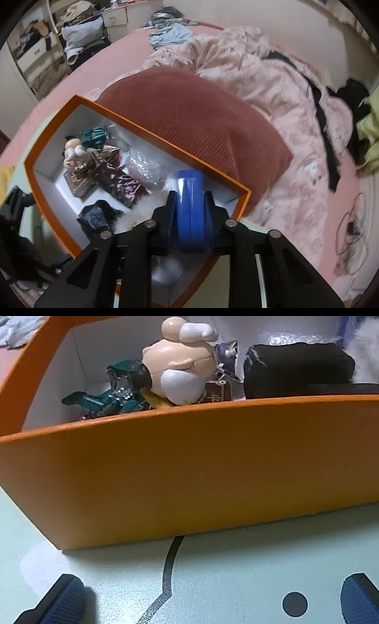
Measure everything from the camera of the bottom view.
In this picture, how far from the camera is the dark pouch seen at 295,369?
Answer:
13.2 cm
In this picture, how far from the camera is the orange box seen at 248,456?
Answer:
8.3 cm
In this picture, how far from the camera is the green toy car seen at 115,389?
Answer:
15.6 cm
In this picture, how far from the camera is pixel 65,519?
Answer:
9.9 cm
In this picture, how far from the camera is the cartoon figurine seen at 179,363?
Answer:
11.5 cm
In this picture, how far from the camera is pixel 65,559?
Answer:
11.8 cm
